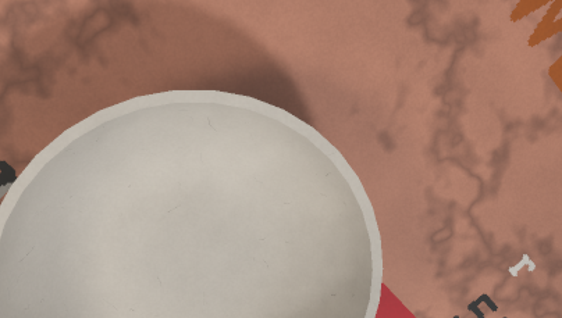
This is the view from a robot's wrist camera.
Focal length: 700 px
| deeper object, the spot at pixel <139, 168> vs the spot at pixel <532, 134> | the spot at pixel <532, 134> |
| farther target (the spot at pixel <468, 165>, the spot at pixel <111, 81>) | the spot at pixel <468, 165> |
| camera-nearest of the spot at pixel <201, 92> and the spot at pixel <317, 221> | the spot at pixel <201, 92> |
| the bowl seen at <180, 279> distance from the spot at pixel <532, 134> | 4.8 inches |
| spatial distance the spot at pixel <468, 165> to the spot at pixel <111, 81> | 4.5 inches |
